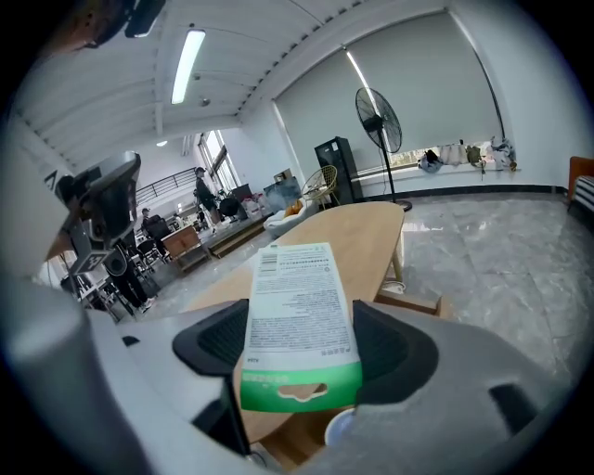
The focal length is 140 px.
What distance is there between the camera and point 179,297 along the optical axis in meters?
1.397

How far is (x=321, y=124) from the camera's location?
2.072 m

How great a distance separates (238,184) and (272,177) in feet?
7.346

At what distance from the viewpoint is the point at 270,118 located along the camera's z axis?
2.387m

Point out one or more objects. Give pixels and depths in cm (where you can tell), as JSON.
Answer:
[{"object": "drawer", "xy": [413, 301], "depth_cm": 20.6}, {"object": "green-white packet", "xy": [297, 315]}]

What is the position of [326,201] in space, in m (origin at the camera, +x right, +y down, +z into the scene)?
(0.480, -0.564, 2.477)

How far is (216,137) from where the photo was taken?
13.503ft

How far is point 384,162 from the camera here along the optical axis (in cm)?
180.6

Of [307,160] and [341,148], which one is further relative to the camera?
[307,160]

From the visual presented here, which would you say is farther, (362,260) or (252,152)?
(252,152)

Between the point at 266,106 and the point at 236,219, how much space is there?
10.780 ft

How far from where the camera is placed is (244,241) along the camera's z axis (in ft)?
8.296

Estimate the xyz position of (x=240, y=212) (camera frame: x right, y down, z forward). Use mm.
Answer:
(-1579, -531, 3543)

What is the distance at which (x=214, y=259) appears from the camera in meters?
2.301

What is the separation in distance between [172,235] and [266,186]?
7.954ft

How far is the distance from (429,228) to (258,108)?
367.0cm

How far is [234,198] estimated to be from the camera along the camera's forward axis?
3276 millimetres
